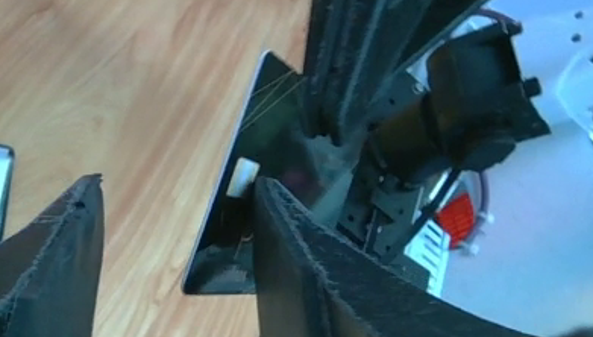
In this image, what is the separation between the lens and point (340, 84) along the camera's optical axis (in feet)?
0.556

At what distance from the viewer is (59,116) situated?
410 millimetres

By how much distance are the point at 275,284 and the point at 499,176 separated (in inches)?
22.97

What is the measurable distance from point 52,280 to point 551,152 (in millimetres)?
717

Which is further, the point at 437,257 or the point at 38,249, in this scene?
the point at 437,257

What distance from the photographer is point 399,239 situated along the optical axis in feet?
1.808

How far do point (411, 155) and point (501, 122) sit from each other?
0.083 m

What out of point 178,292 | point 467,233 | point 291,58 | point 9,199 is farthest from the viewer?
point 467,233

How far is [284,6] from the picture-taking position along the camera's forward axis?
0.592 metres

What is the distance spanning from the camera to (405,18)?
0.184 m

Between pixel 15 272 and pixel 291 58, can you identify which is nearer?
pixel 15 272

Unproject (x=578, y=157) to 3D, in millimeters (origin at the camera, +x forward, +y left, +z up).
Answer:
(768, -298, 15)

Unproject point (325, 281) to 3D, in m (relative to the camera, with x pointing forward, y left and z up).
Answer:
(0.090, -0.003, -0.015)

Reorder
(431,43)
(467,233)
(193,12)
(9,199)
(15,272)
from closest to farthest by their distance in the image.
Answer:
1. (15,272)
2. (431,43)
3. (9,199)
4. (193,12)
5. (467,233)

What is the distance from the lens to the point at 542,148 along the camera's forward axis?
73.2 cm

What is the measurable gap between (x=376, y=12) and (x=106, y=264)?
28.3 centimetres

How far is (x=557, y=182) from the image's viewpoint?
0.722m

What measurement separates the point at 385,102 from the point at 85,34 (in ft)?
0.871

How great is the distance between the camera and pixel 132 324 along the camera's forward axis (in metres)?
0.392

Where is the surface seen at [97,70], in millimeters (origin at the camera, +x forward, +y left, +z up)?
(441, 139, 68)

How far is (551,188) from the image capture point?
0.711 meters

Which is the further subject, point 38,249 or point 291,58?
point 291,58

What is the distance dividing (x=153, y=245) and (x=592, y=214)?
1.646ft
